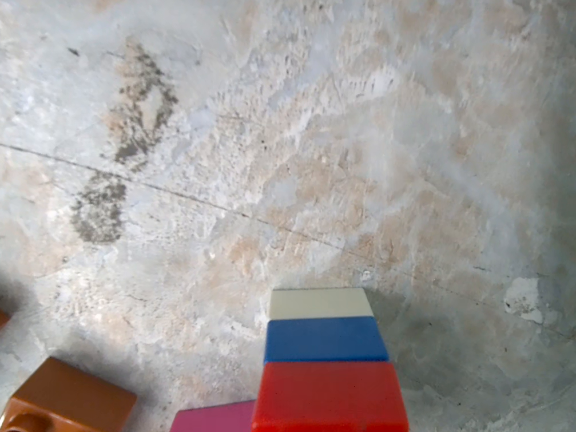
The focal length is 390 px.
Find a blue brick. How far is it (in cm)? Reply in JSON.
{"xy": [306, 338], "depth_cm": 10.3}
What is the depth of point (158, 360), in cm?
13.3
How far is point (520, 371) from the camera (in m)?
0.148
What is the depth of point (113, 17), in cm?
10.1
